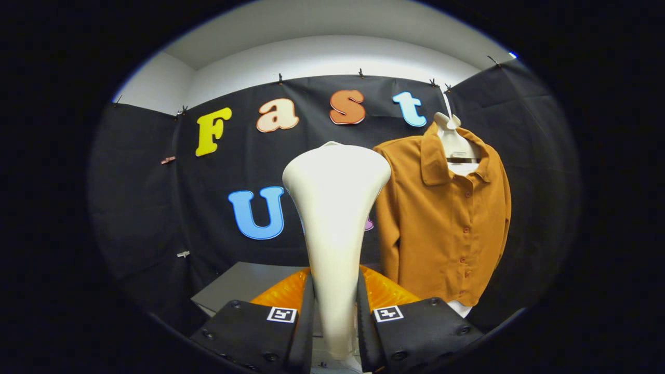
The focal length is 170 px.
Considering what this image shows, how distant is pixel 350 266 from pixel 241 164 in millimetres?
915

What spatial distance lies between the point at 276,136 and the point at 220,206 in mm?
560

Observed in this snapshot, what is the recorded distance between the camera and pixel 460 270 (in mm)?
315

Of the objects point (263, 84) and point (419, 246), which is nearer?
point (419, 246)

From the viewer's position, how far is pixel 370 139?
2.907 feet

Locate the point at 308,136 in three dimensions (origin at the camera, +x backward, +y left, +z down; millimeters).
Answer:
(-850, 145, -351)

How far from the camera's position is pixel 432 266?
1.056ft

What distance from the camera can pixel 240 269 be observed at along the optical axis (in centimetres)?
48.4

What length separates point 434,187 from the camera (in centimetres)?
32.7

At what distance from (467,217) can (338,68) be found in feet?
3.93

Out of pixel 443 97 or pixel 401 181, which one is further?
pixel 443 97

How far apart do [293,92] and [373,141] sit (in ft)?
1.91

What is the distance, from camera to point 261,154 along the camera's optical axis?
82.8cm

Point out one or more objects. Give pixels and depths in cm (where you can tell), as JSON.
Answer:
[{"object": "white garment steamer", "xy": [335, 217], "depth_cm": 11.5}, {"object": "grey tabletop", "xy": [238, 286], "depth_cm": 38.2}, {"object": "mustard-orange button shirt", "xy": [447, 223], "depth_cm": 32.4}, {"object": "white hanger", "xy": [453, 134]}]

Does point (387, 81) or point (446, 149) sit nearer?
point (446, 149)

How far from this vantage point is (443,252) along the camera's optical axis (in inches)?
12.71

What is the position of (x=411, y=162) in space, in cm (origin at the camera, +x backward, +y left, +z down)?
(-33.8, -16.4, -7.9)

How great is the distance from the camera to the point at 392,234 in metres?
0.33
